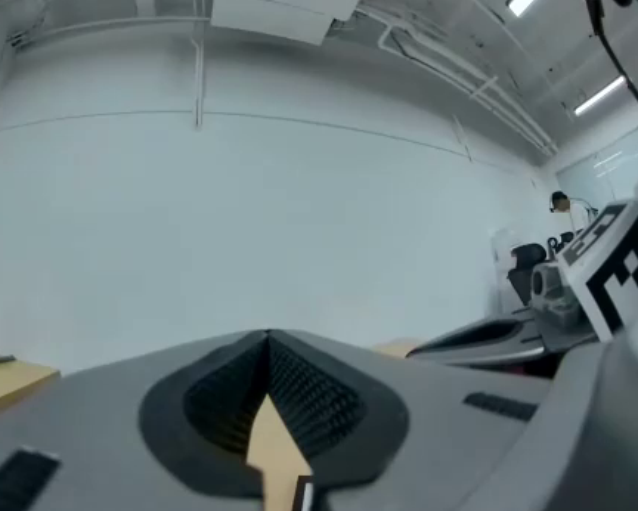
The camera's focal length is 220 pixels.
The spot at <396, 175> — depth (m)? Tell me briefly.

Somewhere near 1.39 meters.

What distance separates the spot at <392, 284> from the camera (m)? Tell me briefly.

The camera is 1.22 meters from the spot at <392, 284>.

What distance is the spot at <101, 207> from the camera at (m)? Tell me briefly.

I'd say 0.66 meters.

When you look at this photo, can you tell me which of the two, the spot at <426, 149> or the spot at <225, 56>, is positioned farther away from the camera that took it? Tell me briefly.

I think the spot at <426, 149>.

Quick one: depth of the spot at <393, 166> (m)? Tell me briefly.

Depth: 1.40 meters.

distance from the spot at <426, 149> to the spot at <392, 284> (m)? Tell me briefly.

I get 1.12 meters.

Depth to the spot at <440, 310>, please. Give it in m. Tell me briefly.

1.37 meters.

